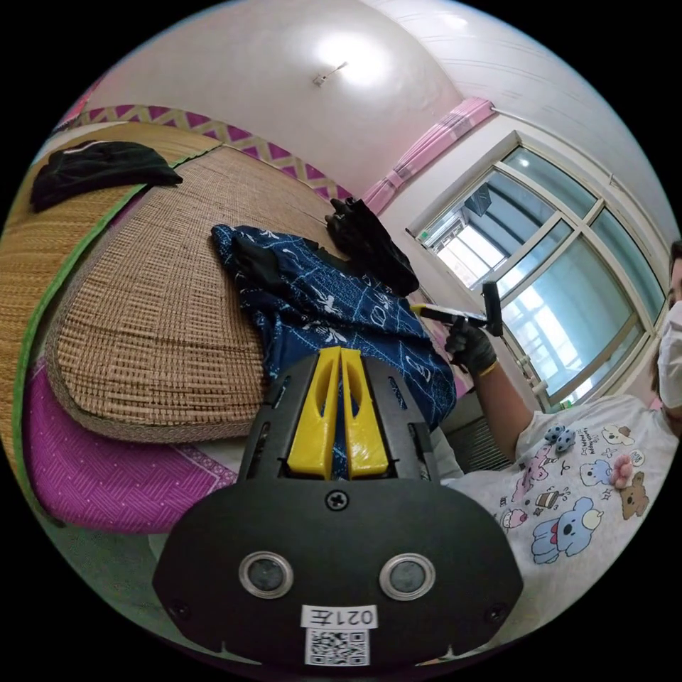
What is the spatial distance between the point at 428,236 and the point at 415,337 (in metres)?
1.68

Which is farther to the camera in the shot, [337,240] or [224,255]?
[337,240]

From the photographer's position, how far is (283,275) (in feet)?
0.99

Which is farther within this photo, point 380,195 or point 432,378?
point 380,195

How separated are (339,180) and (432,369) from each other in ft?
7.28

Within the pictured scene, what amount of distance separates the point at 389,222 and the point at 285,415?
87.94 inches

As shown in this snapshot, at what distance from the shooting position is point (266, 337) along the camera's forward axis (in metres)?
0.23

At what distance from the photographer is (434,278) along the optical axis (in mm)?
1516

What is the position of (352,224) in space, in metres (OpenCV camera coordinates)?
(0.029, -0.439, 0.642)

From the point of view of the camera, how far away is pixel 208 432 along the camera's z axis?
139mm

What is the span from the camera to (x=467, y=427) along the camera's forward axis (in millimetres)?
1231

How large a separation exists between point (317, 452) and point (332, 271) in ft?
1.56

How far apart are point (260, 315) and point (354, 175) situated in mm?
2311

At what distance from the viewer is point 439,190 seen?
145.8cm

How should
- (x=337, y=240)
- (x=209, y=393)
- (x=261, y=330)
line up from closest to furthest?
(x=209, y=393)
(x=261, y=330)
(x=337, y=240)

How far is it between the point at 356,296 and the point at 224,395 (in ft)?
1.16

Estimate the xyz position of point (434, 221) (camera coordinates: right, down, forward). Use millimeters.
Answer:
(889, -1246, 1639)

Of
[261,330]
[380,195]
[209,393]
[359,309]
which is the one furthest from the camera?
[380,195]

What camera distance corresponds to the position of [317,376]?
0.328ft

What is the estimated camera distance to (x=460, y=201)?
1.50m

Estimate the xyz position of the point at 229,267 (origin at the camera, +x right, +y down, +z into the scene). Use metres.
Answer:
(-0.174, -0.120, 0.260)

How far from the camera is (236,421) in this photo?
163 millimetres
